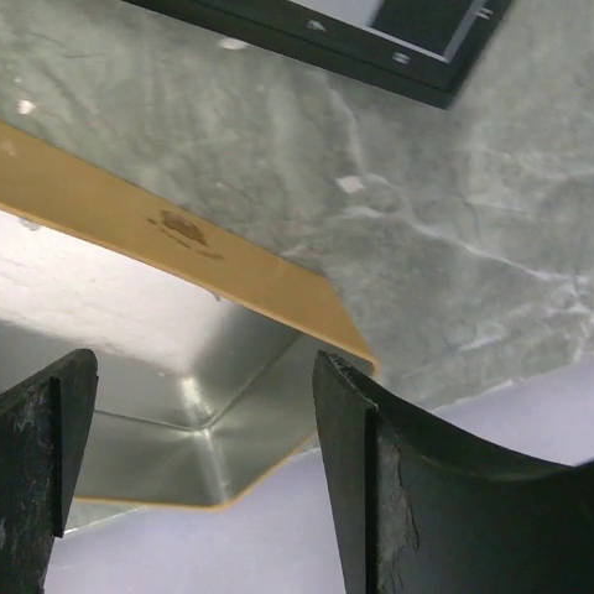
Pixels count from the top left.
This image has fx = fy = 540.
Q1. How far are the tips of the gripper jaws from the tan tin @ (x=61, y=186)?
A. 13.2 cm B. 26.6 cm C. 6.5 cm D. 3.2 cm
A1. C. 6.5 cm

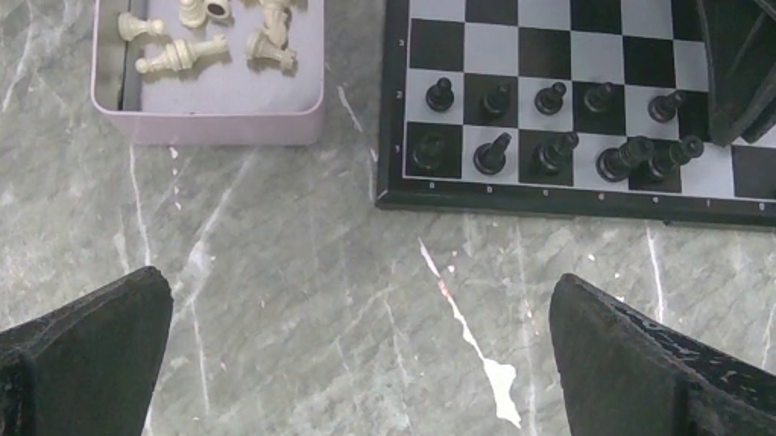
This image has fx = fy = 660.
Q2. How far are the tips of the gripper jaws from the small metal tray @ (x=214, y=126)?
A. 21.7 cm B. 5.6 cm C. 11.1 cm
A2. A. 21.7 cm

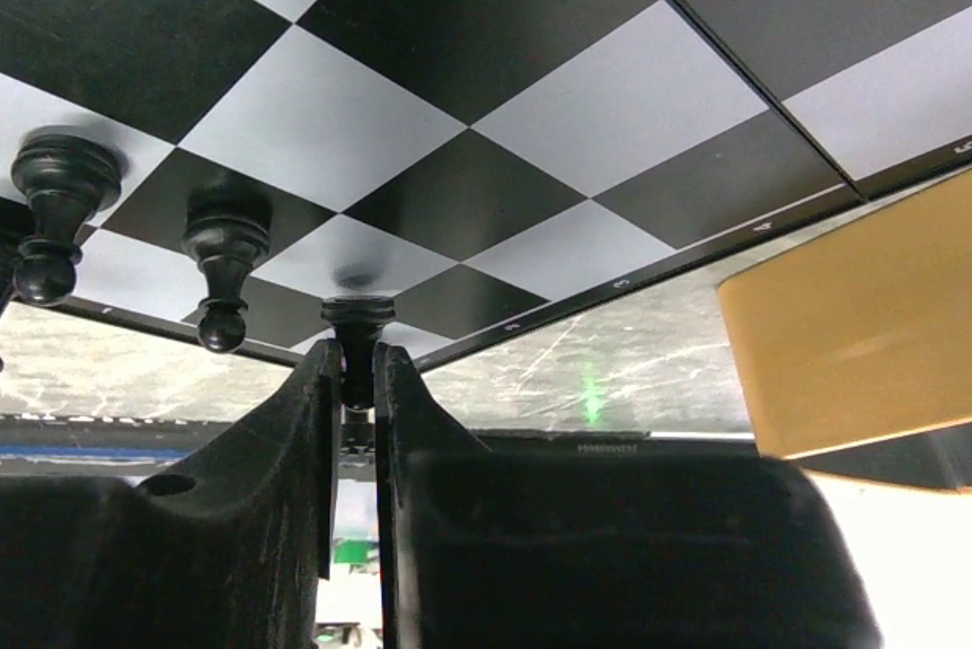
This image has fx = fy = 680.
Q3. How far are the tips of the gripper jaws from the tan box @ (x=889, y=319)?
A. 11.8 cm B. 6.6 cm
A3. A. 11.8 cm

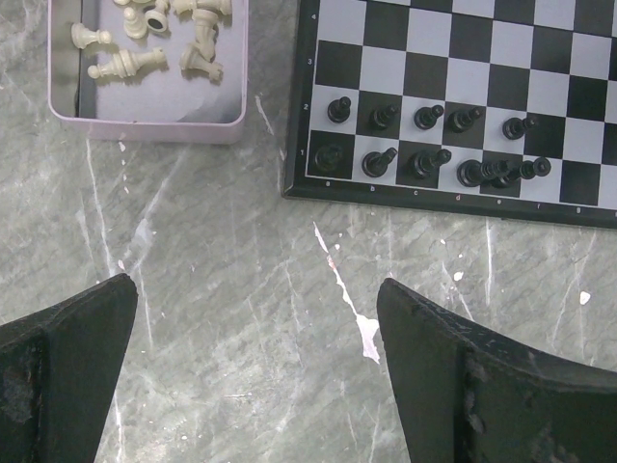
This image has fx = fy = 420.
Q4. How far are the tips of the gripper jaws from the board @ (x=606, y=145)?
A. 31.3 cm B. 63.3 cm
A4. A. 31.3 cm

